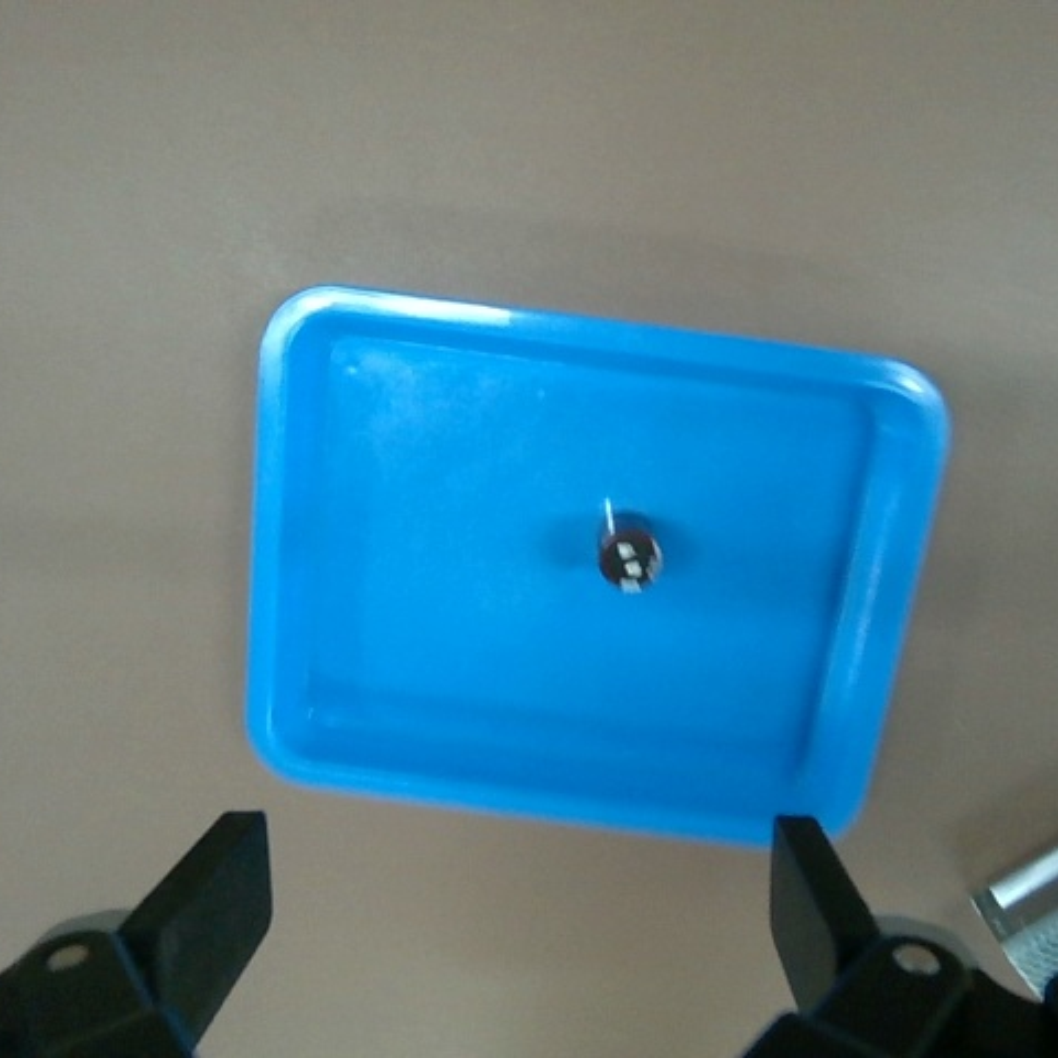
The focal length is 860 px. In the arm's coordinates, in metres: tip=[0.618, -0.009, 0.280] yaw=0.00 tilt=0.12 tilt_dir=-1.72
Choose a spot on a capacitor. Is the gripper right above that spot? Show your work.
Capacitor: at (631, 549)
Going straight down, the gripper lands at: (563, 543)
Gap right in the picture ≈ 0.034 m
Gap up in the picture ≈ 0.006 m
Picture right, in the arm's axes = (cos(yaw), sin(yaw)) = (cos(0.00), sin(0.00)) = (1.000, 0.000)
Picture up, in the arm's axes = (-sin(yaw), cos(yaw)) = (0.000, 1.000)
Move = gap right × picture right + gap up × picture up = 0.034 × (1.000, 0.000) + 0.006 × (0.000, 1.000) = (0.034, 0.006) m
Goal = tip + move = (0.618, -0.009) + (0.034, 0.006) = (0.652, -0.003) m
Distance to move = √(0.034² + 0.006²) = 0.035 m
Lined up (within 0.02 m)? 0.035 ≥ 0.02, so no
